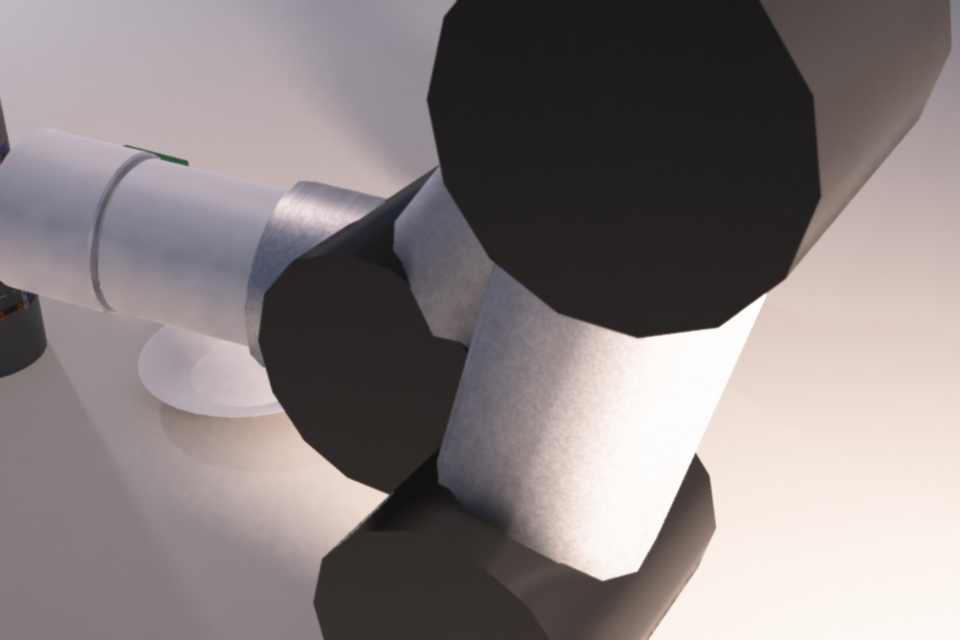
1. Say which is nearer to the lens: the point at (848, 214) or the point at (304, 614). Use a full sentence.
Between the point at (848, 214) and the point at (304, 614), the one more in the foreground is the point at (304, 614).
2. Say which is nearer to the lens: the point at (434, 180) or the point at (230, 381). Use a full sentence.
Between the point at (434, 180) and the point at (230, 381), the one more in the foreground is the point at (434, 180).
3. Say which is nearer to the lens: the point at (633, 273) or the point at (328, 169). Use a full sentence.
Between the point at (633, 273) and the point at (328, 169), the one more in the foreground is the point at (633, 273).
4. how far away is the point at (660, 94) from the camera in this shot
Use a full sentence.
The estimated depth of the point at (660, 94) from the camera is 0.303 meters.
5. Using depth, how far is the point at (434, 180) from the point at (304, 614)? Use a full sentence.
Going straight from the point at (434, 180) to the point at (304, 614) covers 0.308 meters.
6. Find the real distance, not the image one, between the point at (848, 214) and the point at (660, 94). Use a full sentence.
The 3D distance between the point at (848, 214) and the point at (660, 94) comes to 0.805 meters.
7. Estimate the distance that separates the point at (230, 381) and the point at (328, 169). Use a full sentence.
The Euclidean distance from the point at (230, 381) to the point at (328, 169) measures 0.333 meters.
